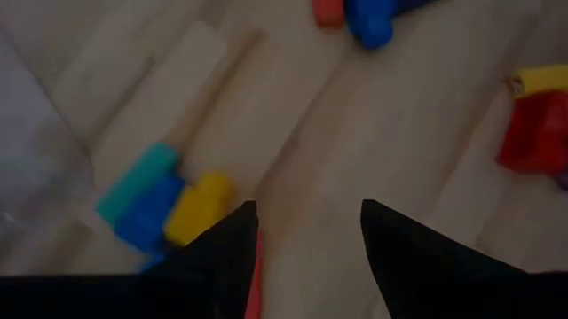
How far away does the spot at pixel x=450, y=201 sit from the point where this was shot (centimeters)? 25.5 centimeters
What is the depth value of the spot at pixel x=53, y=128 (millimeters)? 251 millimeters
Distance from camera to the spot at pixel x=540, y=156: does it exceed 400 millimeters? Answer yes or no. no
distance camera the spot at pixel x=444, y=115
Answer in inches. 10.4 inches
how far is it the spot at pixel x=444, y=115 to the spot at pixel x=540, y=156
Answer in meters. 0.078 meters
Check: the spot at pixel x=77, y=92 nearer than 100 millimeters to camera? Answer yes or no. no
